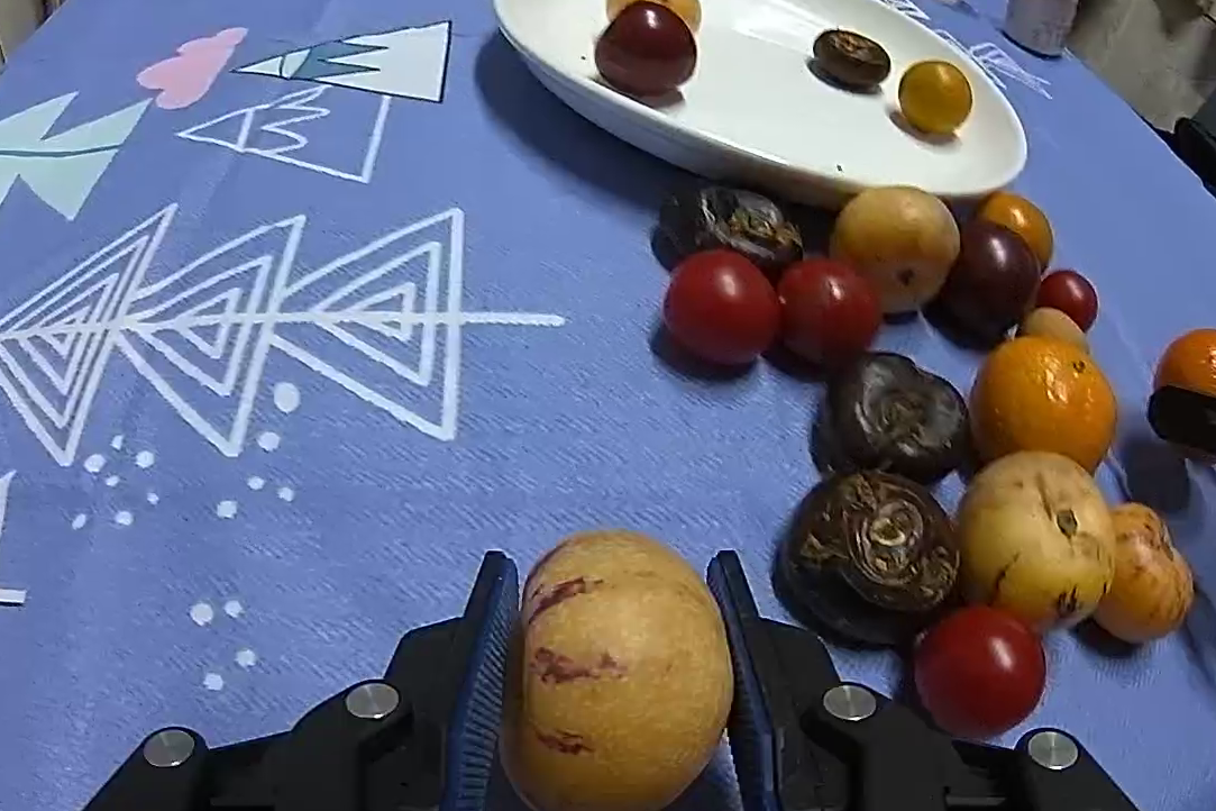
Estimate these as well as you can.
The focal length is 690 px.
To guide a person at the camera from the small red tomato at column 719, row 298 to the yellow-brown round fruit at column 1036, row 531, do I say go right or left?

Right

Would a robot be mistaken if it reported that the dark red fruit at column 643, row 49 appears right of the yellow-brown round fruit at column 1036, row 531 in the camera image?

Yes

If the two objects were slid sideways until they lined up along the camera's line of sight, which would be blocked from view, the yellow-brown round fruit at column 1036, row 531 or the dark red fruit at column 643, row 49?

The dark red fruit

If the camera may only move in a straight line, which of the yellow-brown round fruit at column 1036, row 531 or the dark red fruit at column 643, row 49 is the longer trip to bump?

The dark red fruit

